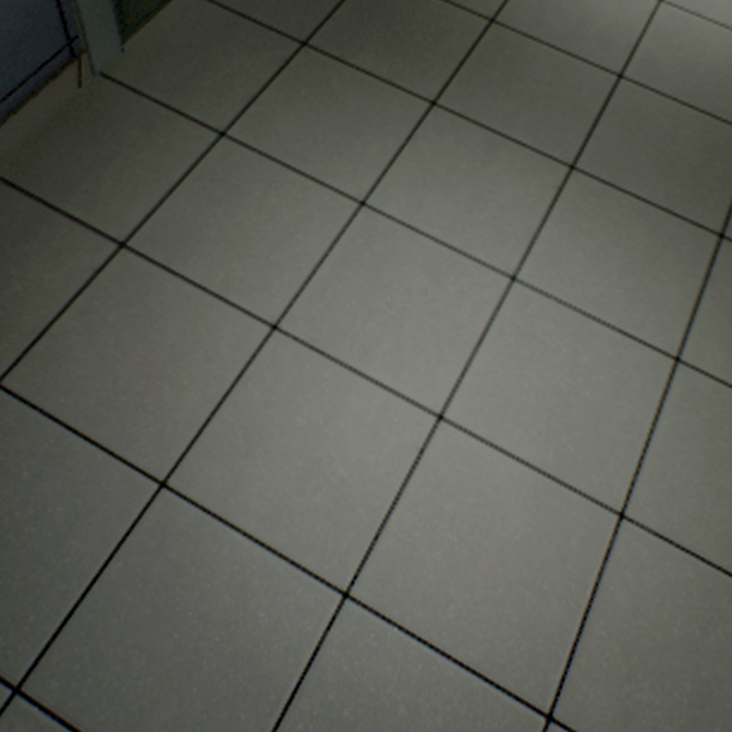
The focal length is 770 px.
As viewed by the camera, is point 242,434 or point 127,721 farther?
point 242,434

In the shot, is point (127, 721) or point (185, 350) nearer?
point (127, 721)

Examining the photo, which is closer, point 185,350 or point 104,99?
point 185,350

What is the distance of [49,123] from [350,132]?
93cm

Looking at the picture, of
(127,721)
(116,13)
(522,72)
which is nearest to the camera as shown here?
(127,721)

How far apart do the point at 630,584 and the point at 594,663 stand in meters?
0.21

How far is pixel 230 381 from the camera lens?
6.49ft

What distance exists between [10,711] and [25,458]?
1.77ft

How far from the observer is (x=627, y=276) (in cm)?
227

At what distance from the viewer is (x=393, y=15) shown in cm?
266

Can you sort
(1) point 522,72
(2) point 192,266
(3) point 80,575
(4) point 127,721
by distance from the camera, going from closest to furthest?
(4) point 127,721
(3) point 80,575
(2) point 192,266
(1) point 522,72

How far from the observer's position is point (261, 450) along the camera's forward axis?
75.1 inches

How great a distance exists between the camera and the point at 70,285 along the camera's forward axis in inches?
80.5

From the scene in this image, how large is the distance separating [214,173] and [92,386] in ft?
2.47

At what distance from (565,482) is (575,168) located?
105 cm

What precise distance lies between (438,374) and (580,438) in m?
0.40

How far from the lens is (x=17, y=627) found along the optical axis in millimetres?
1677

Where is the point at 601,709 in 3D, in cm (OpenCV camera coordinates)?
(51, 73, 175)

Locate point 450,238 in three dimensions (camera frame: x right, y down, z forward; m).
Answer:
(0.25, -0.39, 2.26)

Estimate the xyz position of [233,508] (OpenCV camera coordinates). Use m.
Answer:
(-0.32, 0.33, 1.84)

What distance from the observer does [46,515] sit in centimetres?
178

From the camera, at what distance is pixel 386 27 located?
8.63 feet

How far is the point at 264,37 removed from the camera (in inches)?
100
